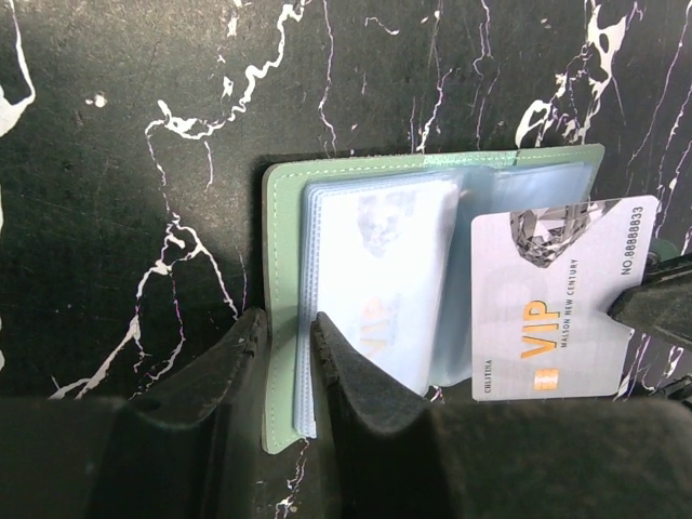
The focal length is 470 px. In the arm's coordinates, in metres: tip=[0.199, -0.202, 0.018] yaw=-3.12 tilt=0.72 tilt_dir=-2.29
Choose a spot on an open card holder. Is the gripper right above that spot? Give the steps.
Open card holder: pixel (281, 270)
Spot straight below the gripper: (285, 319)
Error right in the picture ~ -0.001 m
Error up in the picture ~ 0.017 m
Picture right, in the arm's axes = (cos(yaw), sin(yaw)) = (cos(-3.12), sin(-3.12)) = (-1.000, -0.022)
Picture up, in the arm's axes = (-sin(yaw), cos(yaw)) = (0.022, -1.000)
Move = error right * picture right + error up * picture up = -0.001 * (-1.000, -0.022) + 0.017 * (0.022, -1.000) = (0.001, -0.017) m
Goal = tip + move = (0.199, -0.202) + (0.001, -0.017) = (0.200, -0.219) m
Distance to move = sqrt(0.001**2 + (-0.017)**2) = 0.017 m
Lined up (within 0.02 m)? 0.017 < 0.02, so yes
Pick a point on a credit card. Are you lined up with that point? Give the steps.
Credit card: pixel (546, 296)
Spot straight below the gripper: (285, 319)
Error right in the picture ~ 0.084 m
Error up in the picture ~ 0.002 m
Picture right, in the arm's axes = (cos(yaw), sin(yaw)) = (cos(-3.12), sin(-3.12)) = (-1.000, -0.022)
Picture up, in the arm's axes = (-sin(yaw), cos(yaw)) = (0.022, -1.000)
Move = error right * picture right + error up * picture up = 0.084 * (-1.000, -0.022) + 0.002 * (0.022, -1.000) = (-0.084, -0.004) m
Goal = tip + move = (0.199, -0.202) + (-0.084, -0.004) = (0.115, -0.206) m
Distance to move = sqrt((-0.084)**2 + (-0.004)**2) = 0.084 m
Lined up (within 0.02 m)? 0.084 >= 0.02, so no
